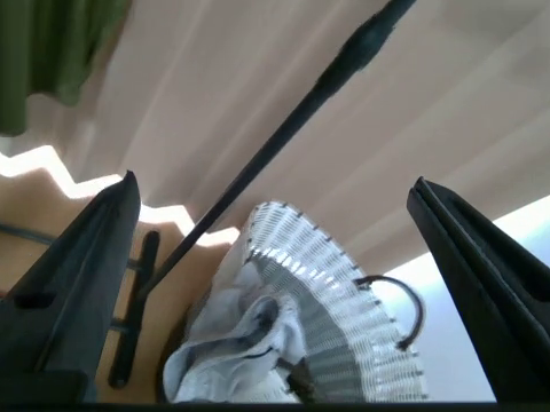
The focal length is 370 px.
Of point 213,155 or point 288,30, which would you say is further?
point 213,155

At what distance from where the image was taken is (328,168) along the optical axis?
922 mm

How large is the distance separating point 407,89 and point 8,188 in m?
0.84

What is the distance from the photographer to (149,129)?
0.80 meters

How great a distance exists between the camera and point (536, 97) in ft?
2.35

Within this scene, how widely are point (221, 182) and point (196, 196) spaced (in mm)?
98

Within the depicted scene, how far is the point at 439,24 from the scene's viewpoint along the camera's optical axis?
62.3 cm

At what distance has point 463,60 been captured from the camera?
0.69m

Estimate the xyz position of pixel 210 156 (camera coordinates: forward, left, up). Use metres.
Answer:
(0.870, 0.154, 0.118)

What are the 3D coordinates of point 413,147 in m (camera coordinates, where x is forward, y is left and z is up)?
(0.835, -0.303, 0.130)

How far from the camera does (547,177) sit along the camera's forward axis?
826 millimetres

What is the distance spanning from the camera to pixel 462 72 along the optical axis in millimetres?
707

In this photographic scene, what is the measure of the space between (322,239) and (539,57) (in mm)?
495

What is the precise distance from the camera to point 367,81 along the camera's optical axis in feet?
2.34

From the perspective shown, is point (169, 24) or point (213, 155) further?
point (213, 155)

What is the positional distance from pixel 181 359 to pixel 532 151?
78.8 centimetres

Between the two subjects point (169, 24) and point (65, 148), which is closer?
point (169, 24)

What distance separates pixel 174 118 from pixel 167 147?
95 millimetres

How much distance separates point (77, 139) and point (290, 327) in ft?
2.10

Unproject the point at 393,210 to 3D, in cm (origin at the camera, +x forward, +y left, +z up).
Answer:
(99.1, -30.9, -1.0)

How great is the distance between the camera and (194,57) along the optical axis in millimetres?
655
